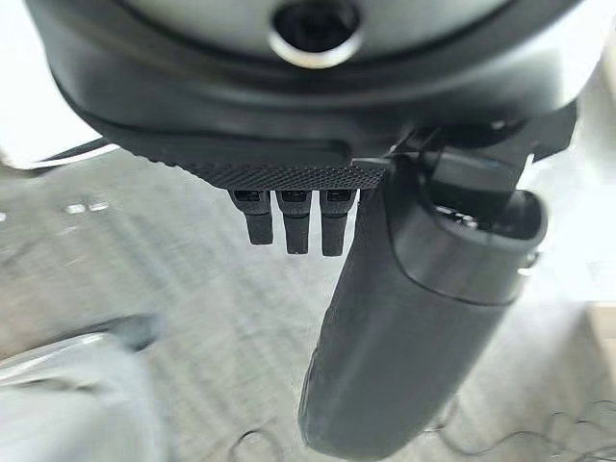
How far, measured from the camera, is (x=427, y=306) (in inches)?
2.66

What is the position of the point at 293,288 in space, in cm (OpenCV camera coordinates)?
(-6.7, 10.8, 69.5)

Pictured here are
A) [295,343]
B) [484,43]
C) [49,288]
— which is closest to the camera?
[484,43]

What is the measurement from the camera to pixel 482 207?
64mm

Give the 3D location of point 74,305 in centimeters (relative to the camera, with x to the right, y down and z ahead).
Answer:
(-42.9, 10.9, 51.1)

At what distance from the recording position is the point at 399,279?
67mm

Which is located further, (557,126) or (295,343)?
(295,343)

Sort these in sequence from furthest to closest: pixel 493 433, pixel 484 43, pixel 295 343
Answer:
pixel 493 433, pixel 295 343, pixel 484 43

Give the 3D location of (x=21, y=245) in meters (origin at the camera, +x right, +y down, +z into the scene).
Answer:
(-0.502, 0.005, 0.488)

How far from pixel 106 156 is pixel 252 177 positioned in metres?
0.617

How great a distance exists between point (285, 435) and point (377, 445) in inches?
26.54

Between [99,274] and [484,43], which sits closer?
[484,43]

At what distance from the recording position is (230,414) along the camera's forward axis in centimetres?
60.6

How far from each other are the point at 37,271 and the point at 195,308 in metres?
0.261

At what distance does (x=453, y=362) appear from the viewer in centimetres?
7.4

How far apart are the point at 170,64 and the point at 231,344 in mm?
638

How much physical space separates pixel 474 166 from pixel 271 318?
64.7 centimetres

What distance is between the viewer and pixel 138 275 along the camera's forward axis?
555mm

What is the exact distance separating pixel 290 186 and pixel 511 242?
2.50 inches

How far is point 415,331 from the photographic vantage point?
2.82 inches

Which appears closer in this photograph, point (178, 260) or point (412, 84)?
point (412, 84)

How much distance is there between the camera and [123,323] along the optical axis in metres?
0.536

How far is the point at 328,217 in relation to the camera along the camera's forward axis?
150 mm
